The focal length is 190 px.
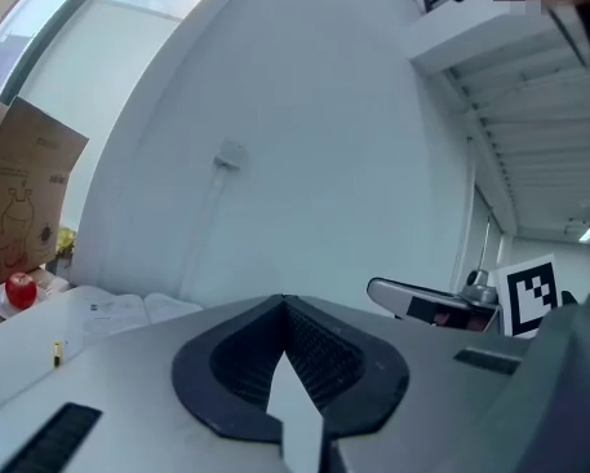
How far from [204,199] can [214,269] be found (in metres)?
0.223

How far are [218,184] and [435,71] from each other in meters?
1.561

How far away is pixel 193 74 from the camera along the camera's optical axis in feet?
1.425

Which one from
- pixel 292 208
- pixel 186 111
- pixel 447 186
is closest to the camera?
pixel 186 111

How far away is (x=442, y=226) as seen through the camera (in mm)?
1229

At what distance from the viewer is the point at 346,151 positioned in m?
0.740

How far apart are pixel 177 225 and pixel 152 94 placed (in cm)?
40.6

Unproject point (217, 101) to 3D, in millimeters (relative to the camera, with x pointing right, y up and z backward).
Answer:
(-242, 421, -492)

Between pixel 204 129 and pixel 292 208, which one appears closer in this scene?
pixel 204 129

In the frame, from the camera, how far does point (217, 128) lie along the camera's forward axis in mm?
513

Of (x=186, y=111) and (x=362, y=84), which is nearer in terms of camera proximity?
(x=186, y=111)

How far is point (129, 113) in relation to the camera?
0.372 meters

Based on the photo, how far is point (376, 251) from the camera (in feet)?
2.979

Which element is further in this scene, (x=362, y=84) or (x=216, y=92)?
(x=362, y=84)

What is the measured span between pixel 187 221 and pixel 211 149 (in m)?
0.233

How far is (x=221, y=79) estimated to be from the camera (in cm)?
47.8

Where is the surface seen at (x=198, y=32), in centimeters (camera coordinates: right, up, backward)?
(-31.8, 67.3, -39.0)

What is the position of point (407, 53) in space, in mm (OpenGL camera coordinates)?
(792, 1168, -865)

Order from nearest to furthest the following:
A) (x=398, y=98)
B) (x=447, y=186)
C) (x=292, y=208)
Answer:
1. (x=292, y=208)
2. (x=398, y=98)
3. (x=447, y=186)

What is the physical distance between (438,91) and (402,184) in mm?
987

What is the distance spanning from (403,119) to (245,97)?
86.7 cm

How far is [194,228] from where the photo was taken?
544 millimetres

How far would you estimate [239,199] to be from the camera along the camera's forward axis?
1.934 feet
